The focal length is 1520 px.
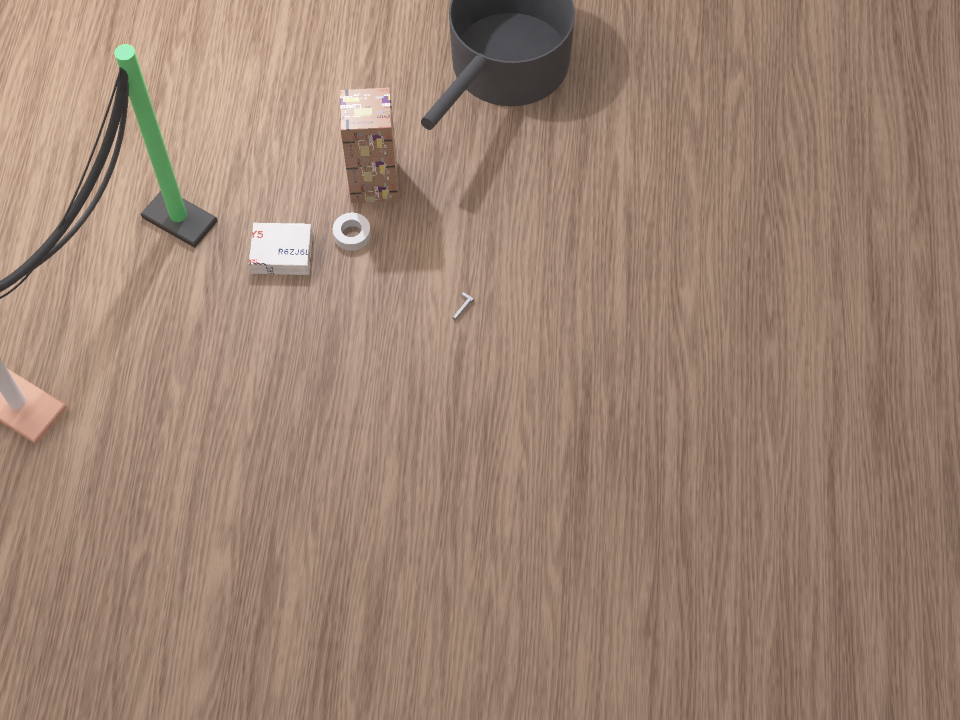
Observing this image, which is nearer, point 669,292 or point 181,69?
point 669,292

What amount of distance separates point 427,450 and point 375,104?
1.683ft

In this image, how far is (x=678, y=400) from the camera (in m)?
2.22

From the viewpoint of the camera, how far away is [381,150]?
2259 mm

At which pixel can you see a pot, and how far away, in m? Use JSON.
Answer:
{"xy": [506, 41], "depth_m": 2.521}

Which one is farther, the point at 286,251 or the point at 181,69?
the point at 181,69

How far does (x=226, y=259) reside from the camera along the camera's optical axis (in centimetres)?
233.2

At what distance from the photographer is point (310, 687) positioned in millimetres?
2023

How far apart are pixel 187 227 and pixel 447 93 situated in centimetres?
45.0

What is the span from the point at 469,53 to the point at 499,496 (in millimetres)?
714

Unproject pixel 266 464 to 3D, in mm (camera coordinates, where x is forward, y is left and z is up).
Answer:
(2173, 305, -149)

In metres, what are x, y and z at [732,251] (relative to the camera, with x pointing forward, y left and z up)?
(2.335, -0.388, 0.167)

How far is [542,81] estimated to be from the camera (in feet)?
7.96

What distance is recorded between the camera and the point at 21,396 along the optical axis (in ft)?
7.17

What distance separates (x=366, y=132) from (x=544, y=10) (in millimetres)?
474

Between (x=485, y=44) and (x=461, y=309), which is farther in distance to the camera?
(x=485, y=44)

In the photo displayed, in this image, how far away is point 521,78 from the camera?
2.40m

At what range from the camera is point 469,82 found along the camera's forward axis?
7.679 feet
